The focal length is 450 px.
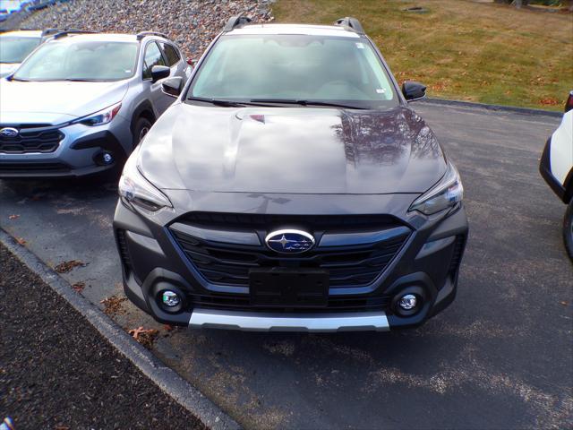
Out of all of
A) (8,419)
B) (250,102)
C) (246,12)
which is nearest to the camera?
(8,419)

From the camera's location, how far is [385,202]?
7.39 feet

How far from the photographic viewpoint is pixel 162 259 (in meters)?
2.33

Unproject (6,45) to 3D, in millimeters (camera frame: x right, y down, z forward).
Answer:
(-5869, -3559, 9414)

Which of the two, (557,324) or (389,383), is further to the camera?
(557,324)

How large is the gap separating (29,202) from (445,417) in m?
4.88

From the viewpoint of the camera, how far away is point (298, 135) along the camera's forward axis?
9.20ft

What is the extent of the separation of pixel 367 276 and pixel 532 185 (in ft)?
15.3

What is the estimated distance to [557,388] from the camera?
2.60 meters

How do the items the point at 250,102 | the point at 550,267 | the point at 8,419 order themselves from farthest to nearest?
the point at 550,267 > the point at 250,102 > the point at 8,419

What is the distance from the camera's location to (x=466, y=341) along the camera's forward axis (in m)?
2.98

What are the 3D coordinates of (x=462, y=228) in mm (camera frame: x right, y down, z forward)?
(956, 75, 2438)

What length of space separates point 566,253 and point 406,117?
2305mm

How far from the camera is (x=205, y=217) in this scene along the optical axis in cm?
225

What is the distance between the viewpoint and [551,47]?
1741 cm

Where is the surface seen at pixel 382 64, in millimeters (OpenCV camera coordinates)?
(834, -1308, 3891)

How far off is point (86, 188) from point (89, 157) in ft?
2.46

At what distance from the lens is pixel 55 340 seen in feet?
9.48

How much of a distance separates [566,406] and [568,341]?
657 mm

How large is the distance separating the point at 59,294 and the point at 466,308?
3.04 m

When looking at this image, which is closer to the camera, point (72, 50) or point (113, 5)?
point (72, 50)

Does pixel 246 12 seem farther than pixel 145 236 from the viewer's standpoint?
Yes

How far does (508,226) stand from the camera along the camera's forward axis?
4.74 m
